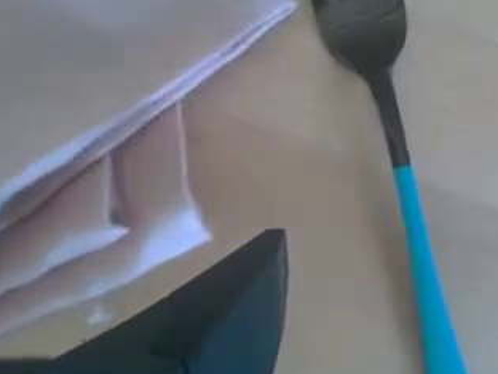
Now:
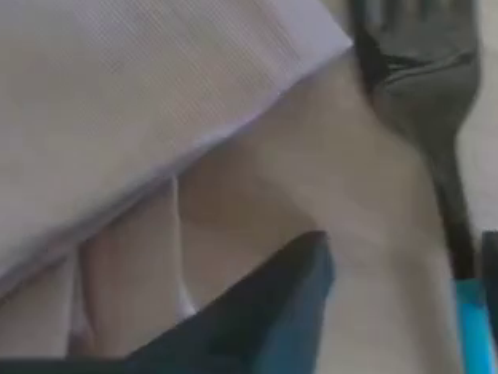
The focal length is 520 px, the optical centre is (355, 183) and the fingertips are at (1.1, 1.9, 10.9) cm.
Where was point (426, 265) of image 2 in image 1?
[374, 161]
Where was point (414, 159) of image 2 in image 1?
[362, 88]
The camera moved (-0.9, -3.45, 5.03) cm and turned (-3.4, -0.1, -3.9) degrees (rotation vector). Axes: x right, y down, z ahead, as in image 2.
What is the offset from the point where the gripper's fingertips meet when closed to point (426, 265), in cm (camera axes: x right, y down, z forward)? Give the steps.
Match in image 1: (374, 161)
Lens distortion: small
With the camera's turn undone = (374, 161) rotated by (3.4, 0.1, 3.9) degrees = (378, 131)
Shift in y = 131 − 265 = -134 px
Pixels from centre = 131 − 183 = -52 px
Depth = (focal length × move down − pixels from centre × move ahead) ÷ shift = (520 × (-3.45) − (-52) × 5.03) ÷ (-134) = (-1794 − (-261.56)) ÷ (-134) = -1532.44 ÷ (-134) = 11.4 cm
Right of the camera = (x − centre x) × depth ÷ focal length = (426 − 355) × 11.4 ÷ 520 = 1.6 cm
Down from the camera = (y − centre y) × depth ÷ focal length = (265 − 183) × 11.4 ÷ 520 = 1.8 cm
Offset = (right, down, depth) − fingertips = (1.6, 1.8, 11.4) − (1.1, 1.9, 10.9) = (0.5, -0.1, 0.5) cm
Would closing now pinch that exact spot? yes
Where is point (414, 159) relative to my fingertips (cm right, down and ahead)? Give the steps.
Match in image 1: (362, 88)
Lens distortion: small
With the camera's turn undone = (362, 88) rotated by (3.4, 0.1, 3.9) degrees = (371, 56)
Shift in y = 56 − 159 = -103 px
Pixels from centre = 56 − 183 = -127 px
Depth = (focal length × move down − pixels from centre × move ahead) ÷ shift = (520 × (-3.45) − (-127) × 5.03) ÷ (-103) = (-1794 − (-638.81)) ÷ (-103) = -1155.19 ÷ (-103) = 11.2 cm
Right of the camera = (x − centre x) × depth ÷ focal length = (414 − 355) × 11.2 ÷ 520 = 1.3 cm
Down from the camera = (y − centre y) × depth ÷ focal length = (159 − 183) × 11.2 ÷ 520 = -0.5 cm
Offset = (right, down, depth) − fingertips = (1.3, -0.5, 11.2) − (1.1, 1.9, 10.9) = (0.2, -2.4, 0.3) cm
Would closing now pinch that exact spot? no
